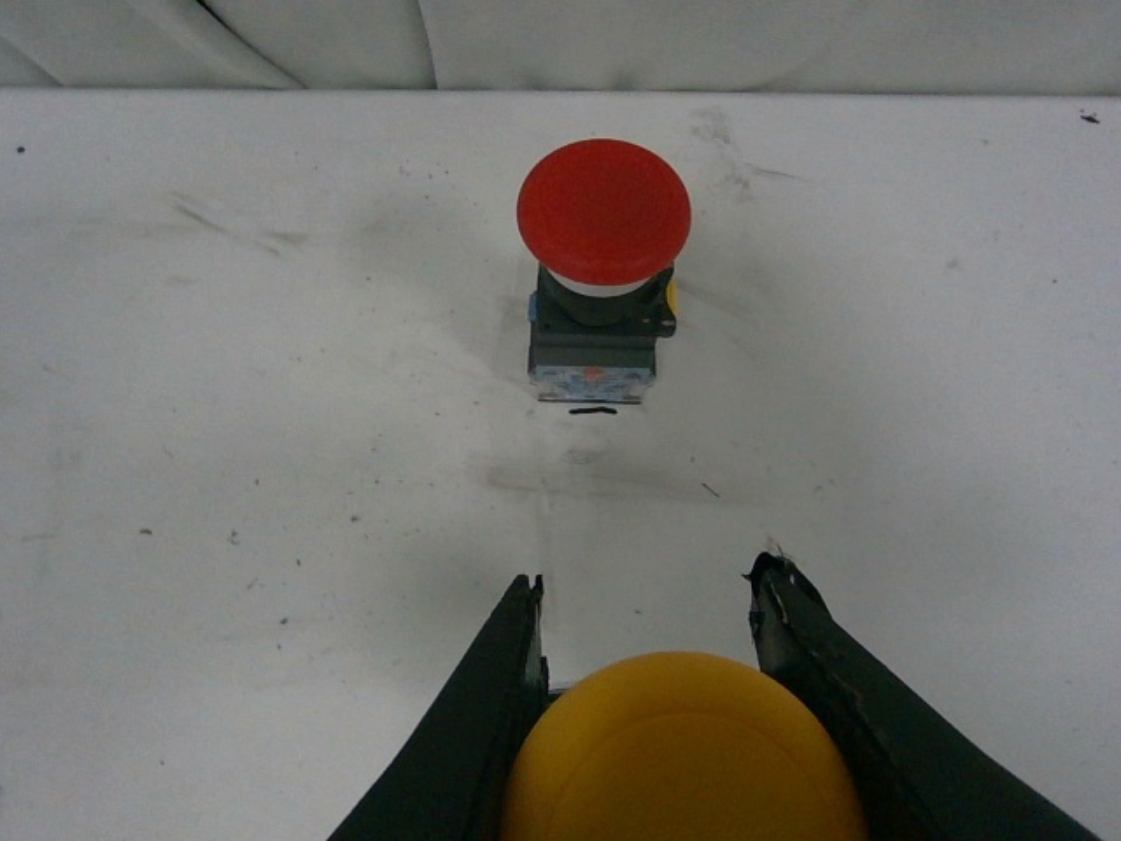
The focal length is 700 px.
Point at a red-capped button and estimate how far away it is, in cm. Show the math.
Pixel: (601, 202)
Edges: (517, 212), (689, 212)
Size in the image = 689 − 517 = 172 px
Real size ≈ 3.8 cm
Depth = focal length × real size ÷ size in the image = 700 × 3.8 ÷ 172 = 15.5 cm
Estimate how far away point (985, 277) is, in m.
0.236
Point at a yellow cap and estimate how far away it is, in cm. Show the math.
Pixel: (678, 745)
Edges: (522, 746), (834, 746)
Size in the image = 834 − 522 = 312 px
Real size ≈ 3.2 cm
Depth = focal length × real size ÷ size in the image = 700 × 3.2 ÷ 312 = 7.2 cm
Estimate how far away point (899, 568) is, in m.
0.199
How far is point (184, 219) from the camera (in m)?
0.242
